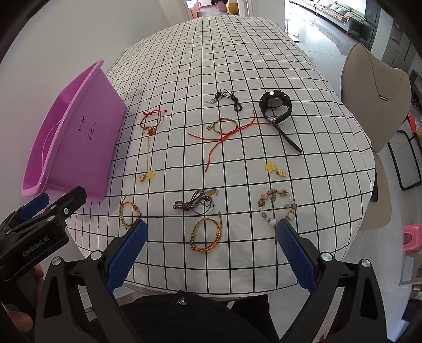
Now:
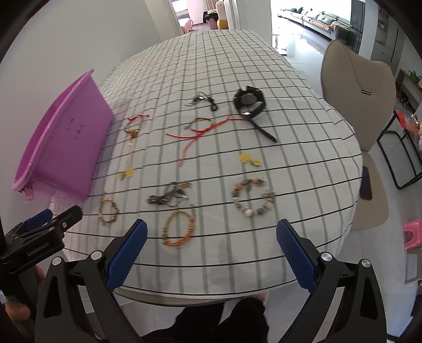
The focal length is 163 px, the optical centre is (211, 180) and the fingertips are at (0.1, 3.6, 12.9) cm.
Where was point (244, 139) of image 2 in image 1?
[269, 146]
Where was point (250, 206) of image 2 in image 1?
[274, 216]
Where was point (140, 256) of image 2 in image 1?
[167, 259]
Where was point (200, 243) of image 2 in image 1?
[225, 249]
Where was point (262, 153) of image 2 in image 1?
[286, 162]
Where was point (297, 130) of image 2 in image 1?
[320, 140]
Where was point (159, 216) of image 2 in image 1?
[185, 221]
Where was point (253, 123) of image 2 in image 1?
[278, 128]
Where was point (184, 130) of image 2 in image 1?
[207, 131]
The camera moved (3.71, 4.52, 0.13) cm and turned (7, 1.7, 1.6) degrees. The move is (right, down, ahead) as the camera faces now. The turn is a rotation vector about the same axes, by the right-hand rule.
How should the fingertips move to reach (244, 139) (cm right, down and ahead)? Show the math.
In image 1: (269, 146)
Lens distortion: small
With the camera's turn undone = (269, 146) rotated by (-7, -1.7, -1.6) degrees = (262, 165)
Disparity in y = 165 - 139 = 26 px
Pixels from centre = 165 - 180 = -15 px
Depth = (focal length · move down - pixels from centre · move ahead) / disparity = (163 · 4.52 - (-15) · 0.13) / 26 = (736.76 - (-1.95)) / 26 = 738.71 / 26 = 28.4 cm
Right of the camera ≈ 6.0 cm
Down from the camera ≈ -7.4 cm
Offset = (right, down, depth) - fingertips = (6.0, -7.4, 28.4) - (0.1, 3.6, 12.9) = (5.9, -11.0, 15.5) cm
Between the fingers? no
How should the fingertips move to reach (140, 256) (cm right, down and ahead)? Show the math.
In image 1: (167, 259)
Lens distortion: significant, but it mostly cancels in the depth
With the camera's turn undone = (167, 259) rotated by (-7, -1.7, -1.6) degrees = (161, 288)
Disparity in y = 288 - 256 = 32 px
Pixels from centre = 288 - 180 = 108 px
Depth = (focal length · move down - pixels from centre · move ahead) / disparity = (163 · 4.52 - 108 · 0.13) / 32 = (736.76 - 14.04) / 32 = 722.72 / 32 = 22.6 cm
Right of the camera ≈ -11.5 cm
Down from the camera ≈ 12.5 cm
Offset = (right, down, depth) - fingertips = (-11.5, 12.5, 22.6) - (0.1, 3.6, 12.9) = (-11.6, 8.9, 9.7) cm
Between the fingers? no
